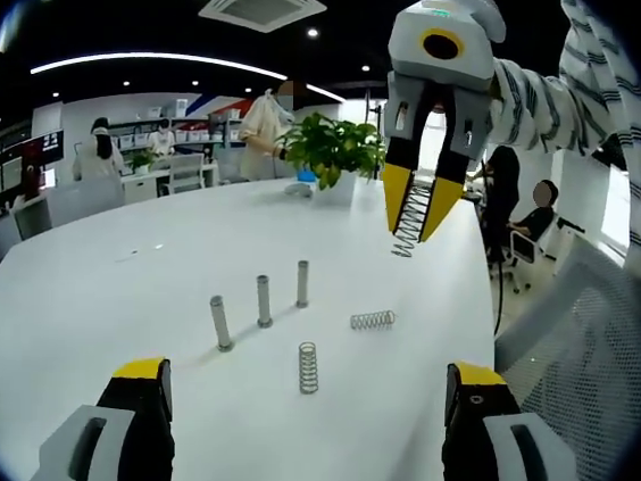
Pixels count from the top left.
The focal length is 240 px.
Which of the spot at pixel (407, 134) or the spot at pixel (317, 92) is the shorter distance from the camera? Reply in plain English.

The spot at pixel (407, 134), by the look of it.

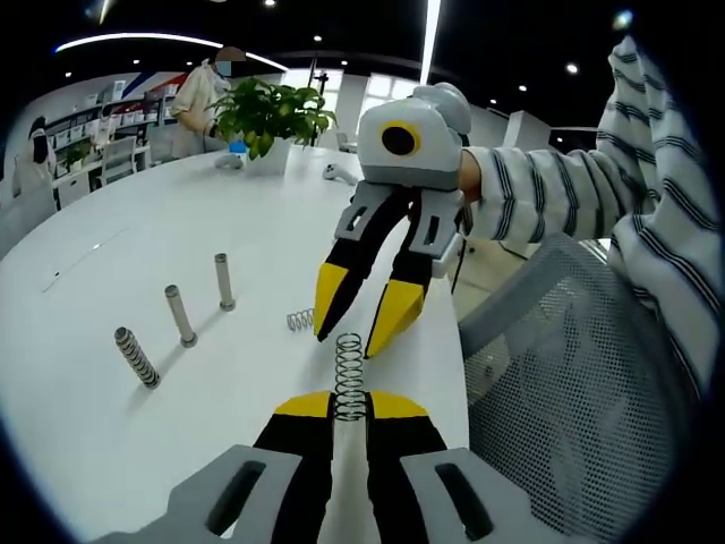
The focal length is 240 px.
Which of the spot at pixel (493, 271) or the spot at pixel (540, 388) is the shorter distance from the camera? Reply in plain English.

The spot at pixel (540, 388), by the look of it.

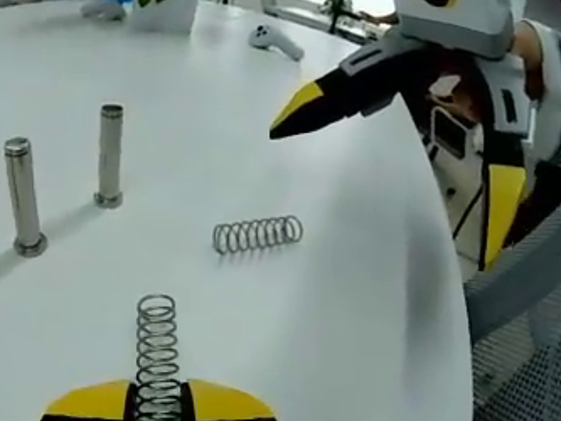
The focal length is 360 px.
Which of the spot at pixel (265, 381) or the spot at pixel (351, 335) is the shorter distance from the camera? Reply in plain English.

The spot at pixel (265, 381), by the look of it.

